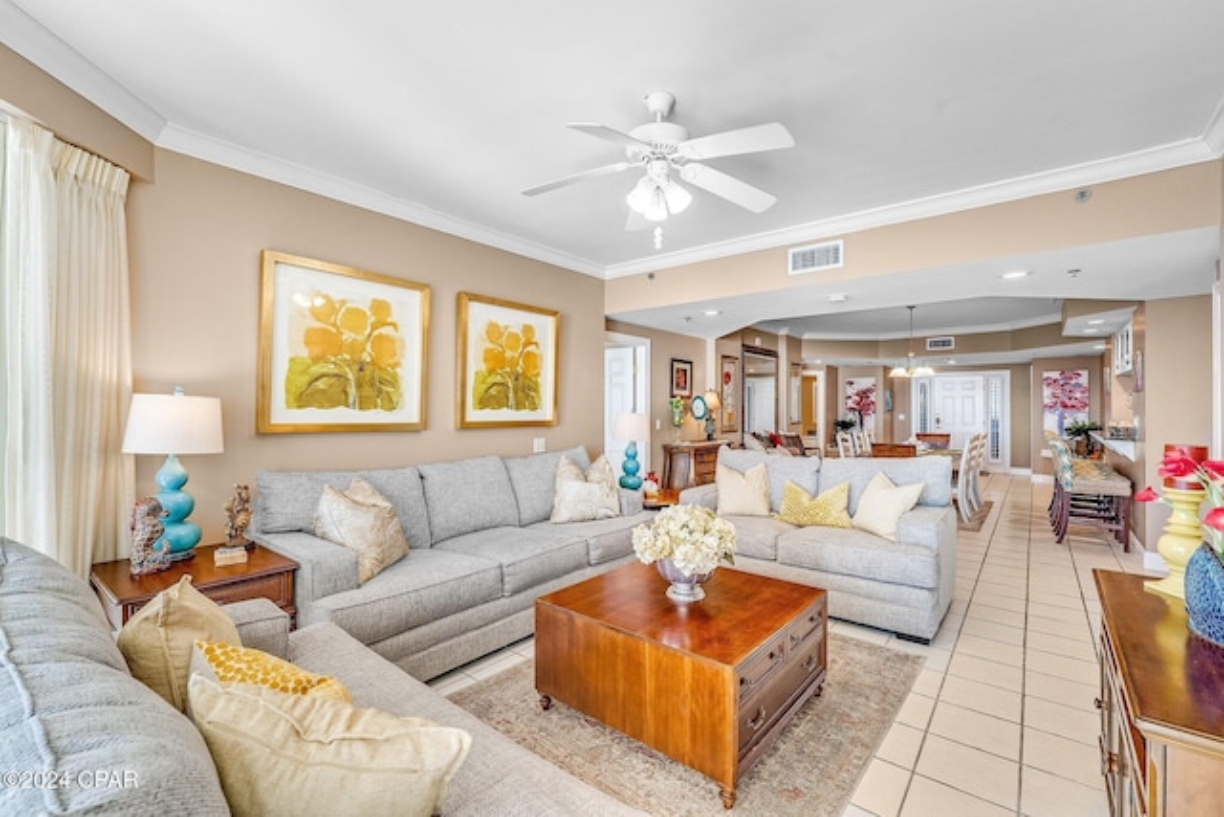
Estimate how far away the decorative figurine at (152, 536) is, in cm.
230.3
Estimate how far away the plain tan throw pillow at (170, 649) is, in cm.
112.6
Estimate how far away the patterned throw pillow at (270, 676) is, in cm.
106.6
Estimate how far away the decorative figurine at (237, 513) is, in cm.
260.7
